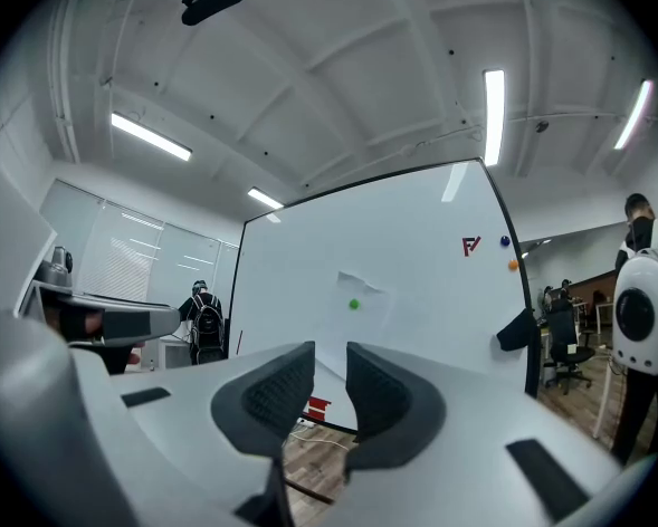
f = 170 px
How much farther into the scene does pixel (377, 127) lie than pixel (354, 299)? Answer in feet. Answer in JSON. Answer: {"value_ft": 5.8}
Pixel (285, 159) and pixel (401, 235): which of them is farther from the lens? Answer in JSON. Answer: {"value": "pixel (285, 159)"}
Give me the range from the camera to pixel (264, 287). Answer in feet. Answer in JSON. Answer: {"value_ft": 2.5}
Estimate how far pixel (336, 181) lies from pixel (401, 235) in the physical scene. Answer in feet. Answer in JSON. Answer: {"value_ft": 11.3}
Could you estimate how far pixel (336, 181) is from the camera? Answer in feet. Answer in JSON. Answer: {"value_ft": 11.5}
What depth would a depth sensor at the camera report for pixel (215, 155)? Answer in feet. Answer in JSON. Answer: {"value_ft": 8.3}
